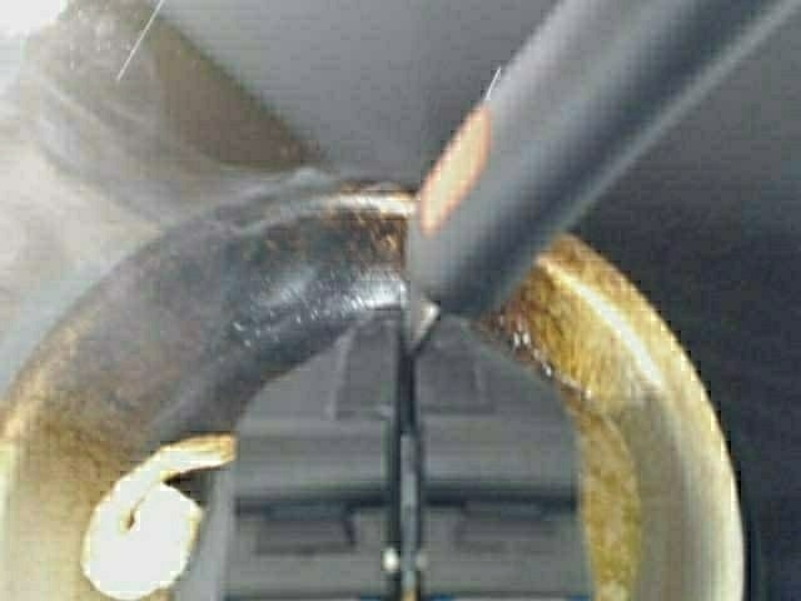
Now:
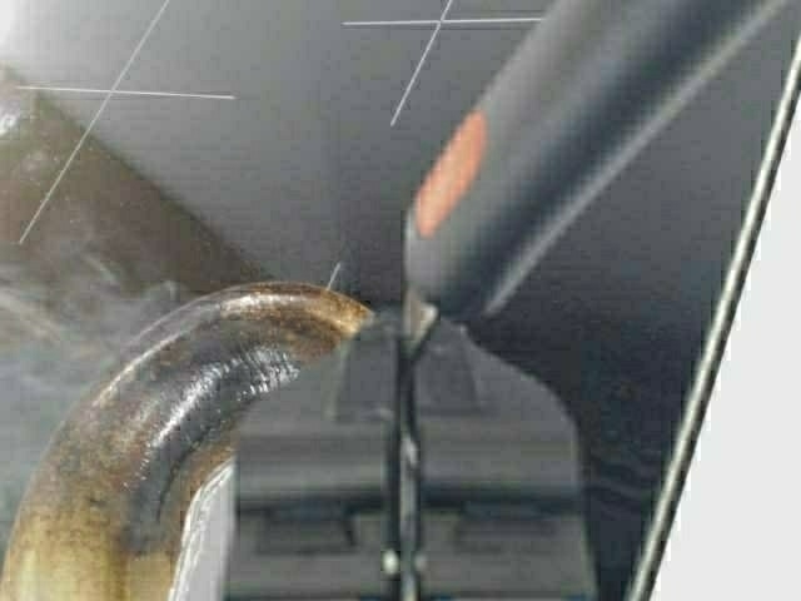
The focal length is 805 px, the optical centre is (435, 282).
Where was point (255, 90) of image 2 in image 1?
out of view
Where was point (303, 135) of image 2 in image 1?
out of view
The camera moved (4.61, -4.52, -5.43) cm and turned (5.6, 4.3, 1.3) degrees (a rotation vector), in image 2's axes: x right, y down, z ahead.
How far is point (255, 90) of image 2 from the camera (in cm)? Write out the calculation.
In image 1: out of view, so can't triangulate
Estimated depth ≈ 39.2 cm
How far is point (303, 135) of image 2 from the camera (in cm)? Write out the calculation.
In image 1: out of view, so can't triangulate
Estimated depth ≈ 37.5 cm
